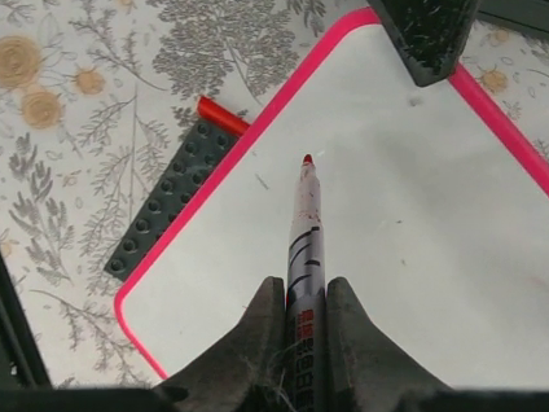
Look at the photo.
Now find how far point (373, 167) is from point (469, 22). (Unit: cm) 7.5
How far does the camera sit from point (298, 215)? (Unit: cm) 16.6
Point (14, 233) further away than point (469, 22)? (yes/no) yes
